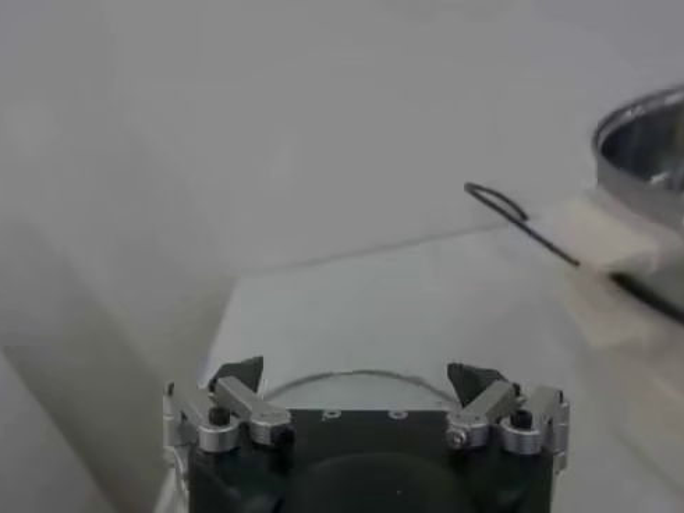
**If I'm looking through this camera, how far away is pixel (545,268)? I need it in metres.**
Somewhere near 0.584 metres.

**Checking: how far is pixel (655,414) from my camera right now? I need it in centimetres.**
31.8 centimetres, roughly.

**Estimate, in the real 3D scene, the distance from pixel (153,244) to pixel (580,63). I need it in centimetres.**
Best guess: 63.2 centimetres.

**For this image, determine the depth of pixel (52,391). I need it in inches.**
Depth: 31.2 inches.

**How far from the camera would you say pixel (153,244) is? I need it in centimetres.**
Approximately 67.4 centimetres.

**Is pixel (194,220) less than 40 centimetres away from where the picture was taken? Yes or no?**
No.

